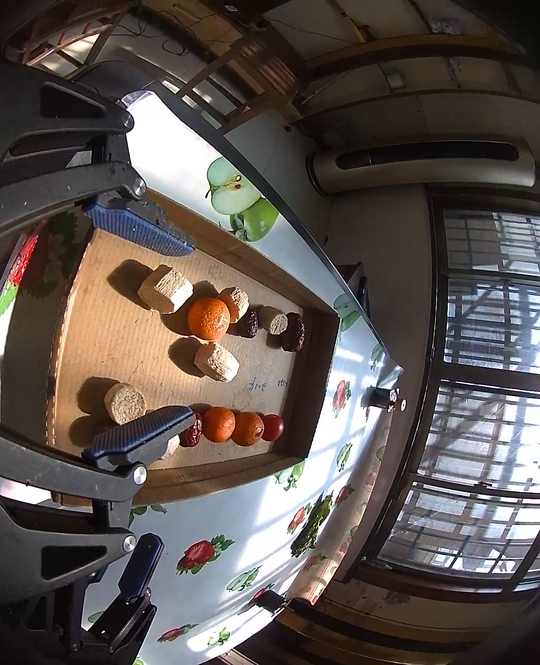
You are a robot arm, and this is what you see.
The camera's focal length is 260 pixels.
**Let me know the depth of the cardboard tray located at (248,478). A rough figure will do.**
23 centimetres

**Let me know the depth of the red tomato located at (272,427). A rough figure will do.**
26 centimetres

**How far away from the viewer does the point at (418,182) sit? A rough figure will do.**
131 centimetres

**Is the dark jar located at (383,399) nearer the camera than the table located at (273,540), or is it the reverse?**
the table

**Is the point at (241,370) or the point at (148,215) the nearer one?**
the point at (148,215)

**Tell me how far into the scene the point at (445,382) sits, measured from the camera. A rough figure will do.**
116 centimetres

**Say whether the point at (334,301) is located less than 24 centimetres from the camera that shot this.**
no

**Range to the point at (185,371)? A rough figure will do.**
20 centimetres

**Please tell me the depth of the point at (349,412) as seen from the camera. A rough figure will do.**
51 centimetres

